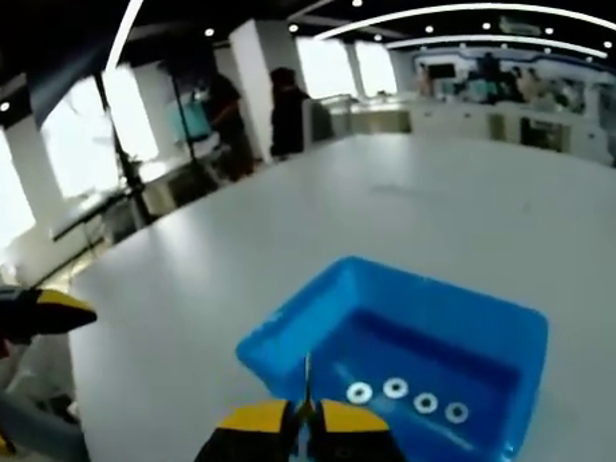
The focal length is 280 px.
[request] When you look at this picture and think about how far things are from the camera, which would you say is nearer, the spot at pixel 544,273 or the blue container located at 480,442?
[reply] the blue container located at 480,442
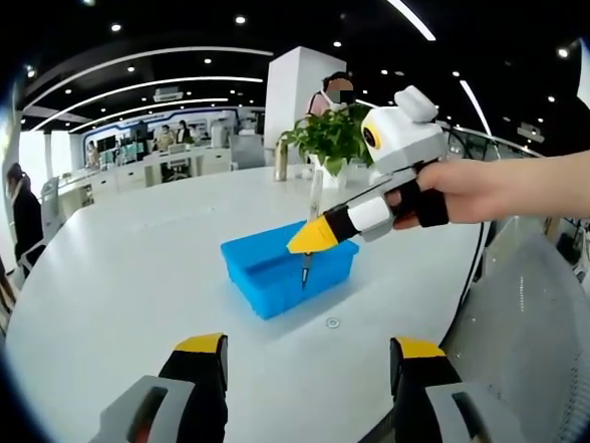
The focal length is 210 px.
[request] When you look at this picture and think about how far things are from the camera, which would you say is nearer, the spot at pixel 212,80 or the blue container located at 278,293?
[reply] the blue container located at 278,293
